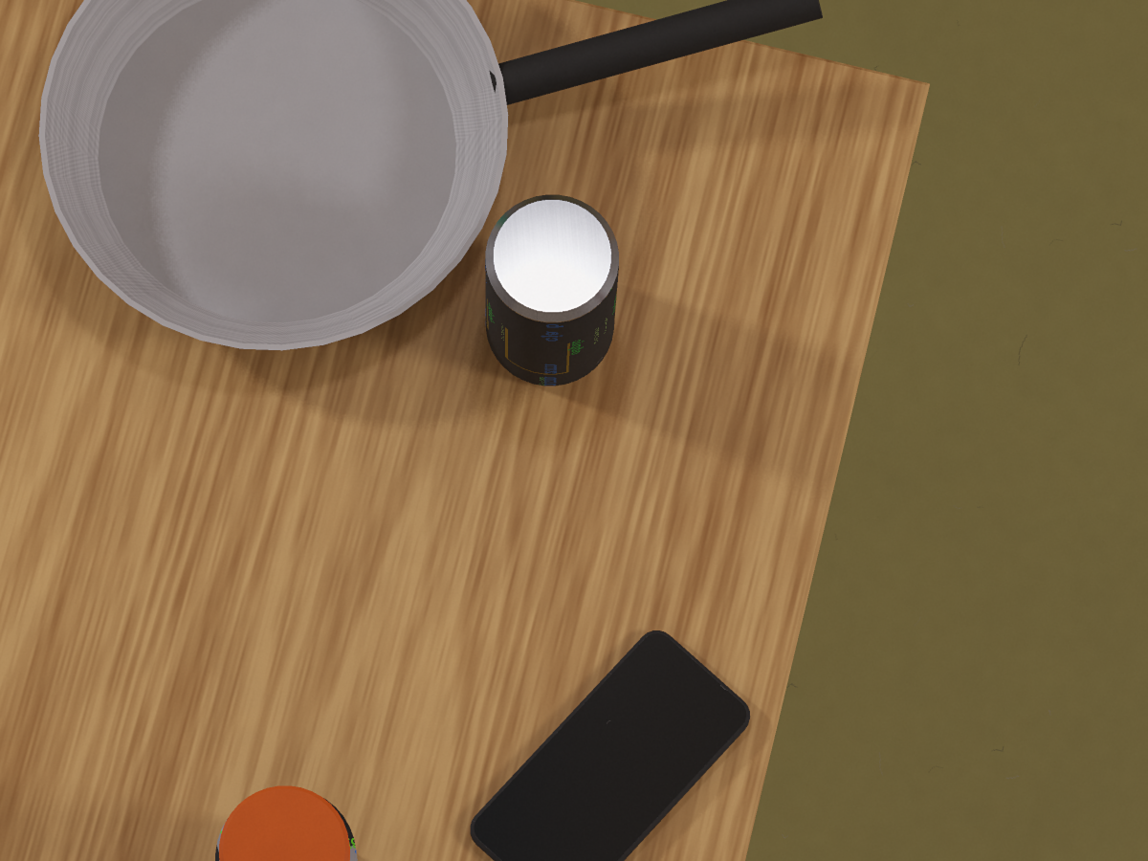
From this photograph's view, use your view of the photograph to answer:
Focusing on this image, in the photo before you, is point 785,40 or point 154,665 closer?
point 154,665

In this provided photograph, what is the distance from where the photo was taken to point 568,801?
8.011ft

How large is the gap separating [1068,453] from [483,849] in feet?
3.731

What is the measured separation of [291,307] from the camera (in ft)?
8.245

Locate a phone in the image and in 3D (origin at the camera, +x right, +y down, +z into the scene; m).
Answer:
(615, 761), at (0.021, 0.166, 2.448)

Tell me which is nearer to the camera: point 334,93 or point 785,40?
point 334,93

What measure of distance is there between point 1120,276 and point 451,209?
110.0 cm

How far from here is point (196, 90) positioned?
2544 mm

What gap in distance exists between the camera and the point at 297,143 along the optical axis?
253.7 centimetres

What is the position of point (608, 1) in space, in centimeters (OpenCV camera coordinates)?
(2.6, -31.4, 357.2)

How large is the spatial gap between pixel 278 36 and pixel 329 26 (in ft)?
0.089

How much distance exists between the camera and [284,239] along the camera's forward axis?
8.277 feet

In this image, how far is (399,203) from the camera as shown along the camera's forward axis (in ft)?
8.297

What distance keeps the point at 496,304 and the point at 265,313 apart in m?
0.154

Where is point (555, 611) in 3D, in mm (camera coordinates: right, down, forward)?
(-9, 92, 2476)

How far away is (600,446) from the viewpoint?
8.202 feet

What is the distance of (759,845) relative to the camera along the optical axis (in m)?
3.406
